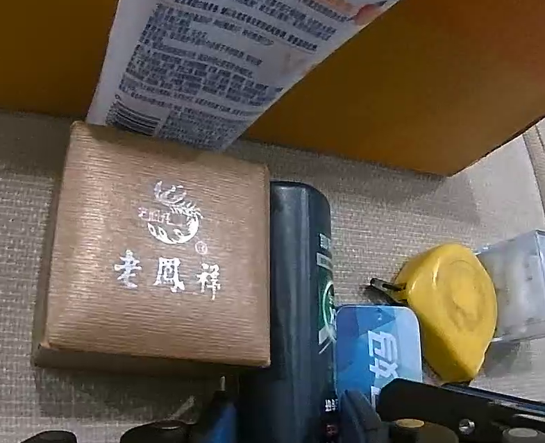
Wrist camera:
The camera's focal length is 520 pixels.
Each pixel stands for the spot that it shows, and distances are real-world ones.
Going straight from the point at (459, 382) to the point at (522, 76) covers 12.3 cm.
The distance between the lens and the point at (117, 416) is 13.5 cm.
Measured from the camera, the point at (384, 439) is 10.0 cm away.
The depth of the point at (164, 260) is 12.1 cm.
